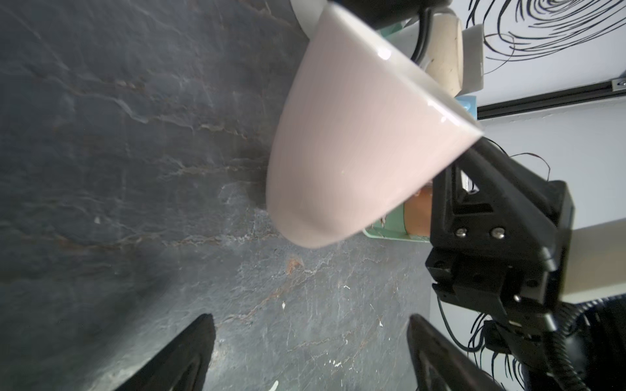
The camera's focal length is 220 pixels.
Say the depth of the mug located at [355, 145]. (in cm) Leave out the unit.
8.1
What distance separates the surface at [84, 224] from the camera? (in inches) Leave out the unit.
3.3
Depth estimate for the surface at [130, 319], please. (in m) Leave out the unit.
0.095
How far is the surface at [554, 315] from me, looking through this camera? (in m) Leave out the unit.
0.118
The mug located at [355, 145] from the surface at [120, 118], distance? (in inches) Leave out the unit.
3.9
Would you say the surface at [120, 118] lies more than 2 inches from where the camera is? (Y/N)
Y
